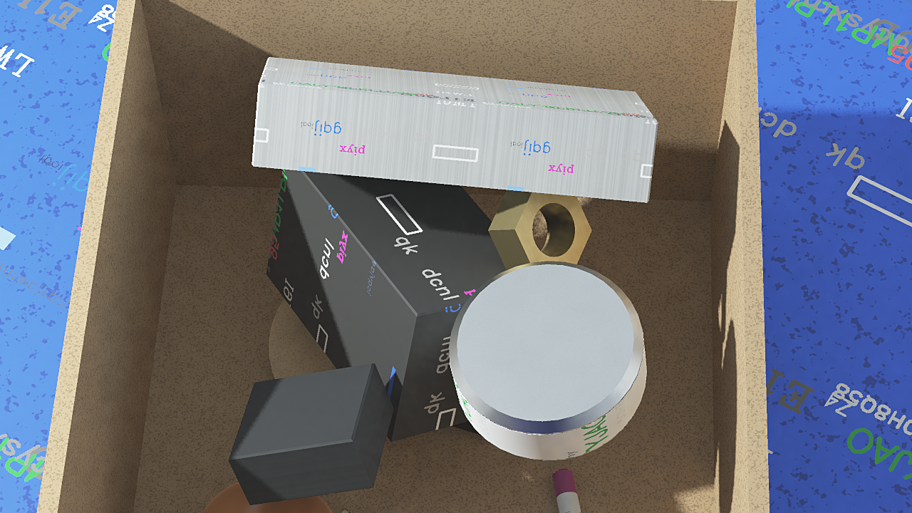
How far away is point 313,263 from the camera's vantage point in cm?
113.8

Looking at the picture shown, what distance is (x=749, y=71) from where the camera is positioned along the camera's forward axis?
1.101 m

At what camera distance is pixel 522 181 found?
3.493ft

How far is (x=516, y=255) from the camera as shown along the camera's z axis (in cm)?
108.2

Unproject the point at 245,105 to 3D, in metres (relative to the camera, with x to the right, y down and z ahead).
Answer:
(-0.106, -0.077, 1.211)

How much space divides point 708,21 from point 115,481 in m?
0.354

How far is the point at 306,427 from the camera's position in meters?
1.057

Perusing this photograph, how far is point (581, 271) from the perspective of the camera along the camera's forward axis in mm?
1053

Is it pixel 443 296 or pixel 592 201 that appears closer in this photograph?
pixel 443 296

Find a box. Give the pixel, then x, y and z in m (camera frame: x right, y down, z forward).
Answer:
[383,280], at (-0.033, 0.011, 1.080)

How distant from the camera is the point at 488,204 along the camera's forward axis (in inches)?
49.80

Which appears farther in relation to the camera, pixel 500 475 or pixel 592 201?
pixel 592 201

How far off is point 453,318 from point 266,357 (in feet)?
0.566

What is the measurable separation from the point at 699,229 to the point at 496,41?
170mm

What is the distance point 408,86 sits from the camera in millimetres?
1089

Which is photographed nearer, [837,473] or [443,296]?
[443,296]

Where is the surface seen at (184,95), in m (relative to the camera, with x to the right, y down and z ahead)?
(-0.137, -0.081, 1.207)

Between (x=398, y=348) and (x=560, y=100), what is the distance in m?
0.136
